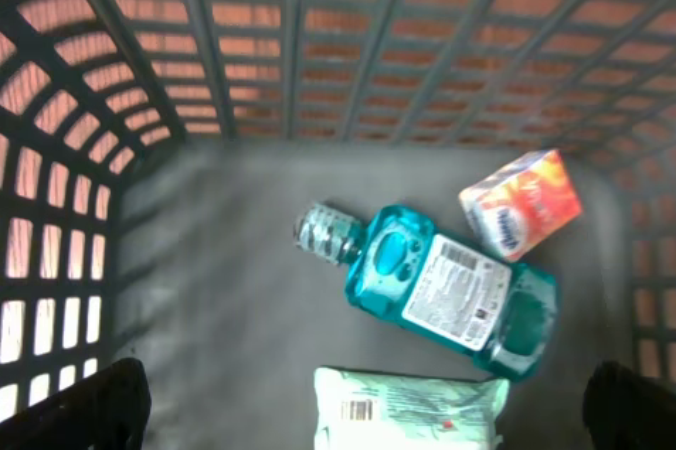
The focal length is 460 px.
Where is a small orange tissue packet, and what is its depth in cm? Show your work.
Location: (522, 203)
Edge pixels: (476, 233), (569, 178)
Size in the image = sqrt((569 - 476)^2 + (233 - 178)^2) = 108 px
True size ≈ 7.6 cm
Depth = focal length * true size / size in the image = 460 * 7.6 / 108 = 32.4 cm
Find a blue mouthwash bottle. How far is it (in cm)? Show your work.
Location: (471, 300)
Edge pixels: (300, 218), (549, 338)
Size in the image = sqrt((549 - 300)^2 + (338 - 218)^2) = 276 px
True size ≈ 17.6 cm
Depth = focal length * true size / size in the image = 460 * 17.6 / 276 = 29.3 cm
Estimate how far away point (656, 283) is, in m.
0.321
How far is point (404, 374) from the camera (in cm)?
31.1
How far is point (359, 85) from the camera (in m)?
0.239
